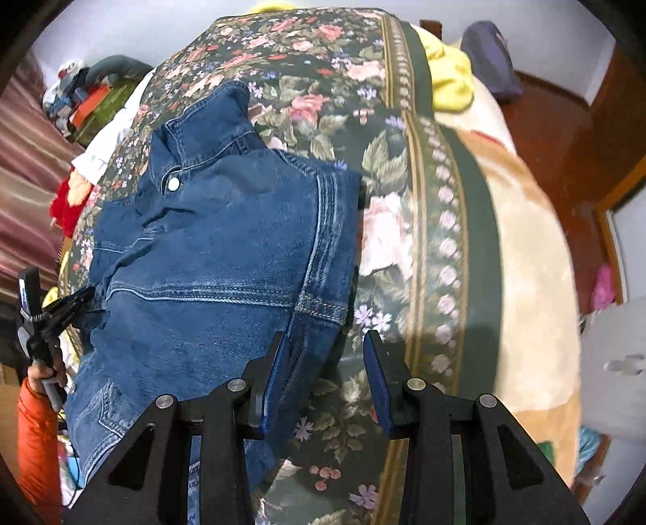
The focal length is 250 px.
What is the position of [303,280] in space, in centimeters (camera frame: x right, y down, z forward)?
(-1.3, 0.5, 14.7)

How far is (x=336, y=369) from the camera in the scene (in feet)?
0.50

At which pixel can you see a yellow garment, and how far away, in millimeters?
(448, 76), 231 millimeters

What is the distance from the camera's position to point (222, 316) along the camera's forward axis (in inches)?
5.22

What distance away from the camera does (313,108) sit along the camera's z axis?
0.21 metres

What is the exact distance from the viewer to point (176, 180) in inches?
10.28

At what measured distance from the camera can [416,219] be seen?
15.8 cm

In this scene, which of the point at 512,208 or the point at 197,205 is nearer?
the point at 512,208

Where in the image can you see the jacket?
[226,250]

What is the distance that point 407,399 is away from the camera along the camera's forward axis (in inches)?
2.79

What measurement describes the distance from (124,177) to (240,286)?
46.7 centimetres

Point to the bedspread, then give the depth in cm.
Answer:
[403,201], 16.3 cm

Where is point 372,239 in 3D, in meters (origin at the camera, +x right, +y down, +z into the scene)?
(0.033, -0.023, 0.169)

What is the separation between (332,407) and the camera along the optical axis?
13.9cm

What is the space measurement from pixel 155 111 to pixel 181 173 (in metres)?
0.39

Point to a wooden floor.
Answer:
(565, 137)

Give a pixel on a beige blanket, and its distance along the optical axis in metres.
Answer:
(525, 250), 0.139 metres

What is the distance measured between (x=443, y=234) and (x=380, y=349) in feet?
0.31

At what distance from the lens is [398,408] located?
2.67 inches

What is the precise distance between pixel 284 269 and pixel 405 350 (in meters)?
0.09

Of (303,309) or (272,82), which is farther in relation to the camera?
(272,82)

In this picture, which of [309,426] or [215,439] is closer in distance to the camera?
[215,439]

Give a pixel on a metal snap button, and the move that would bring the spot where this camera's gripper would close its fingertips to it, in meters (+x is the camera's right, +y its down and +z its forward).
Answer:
[174, 184], offset (-0.195, -0.149, 0.132)
